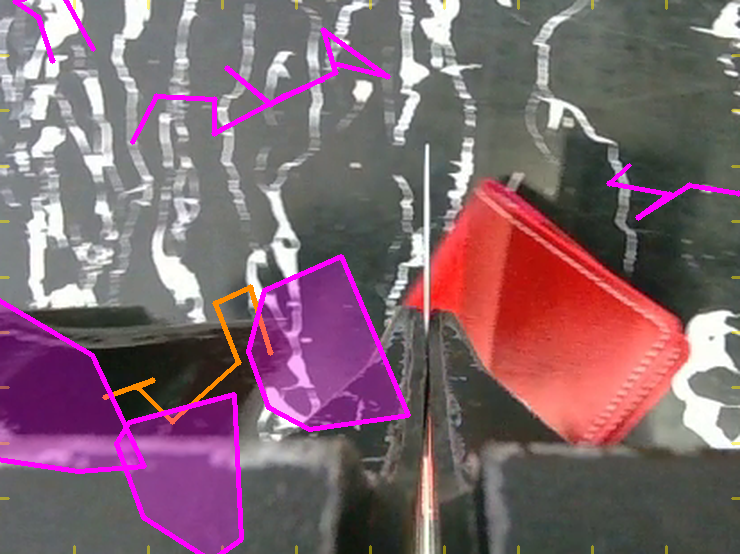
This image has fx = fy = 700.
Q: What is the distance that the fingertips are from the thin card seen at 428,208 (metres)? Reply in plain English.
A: Around 0.091 m to the thin card seen at 428,208.
